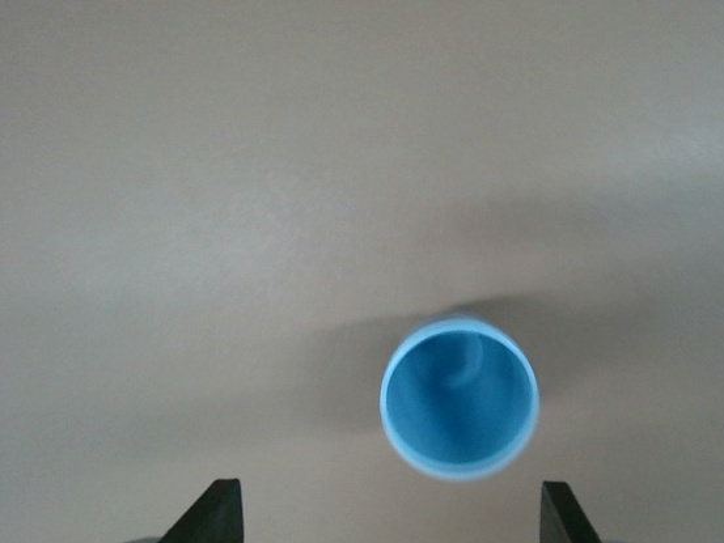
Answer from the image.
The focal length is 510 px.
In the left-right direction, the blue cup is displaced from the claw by 34 mm to the right.
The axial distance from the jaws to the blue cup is 178 mm.
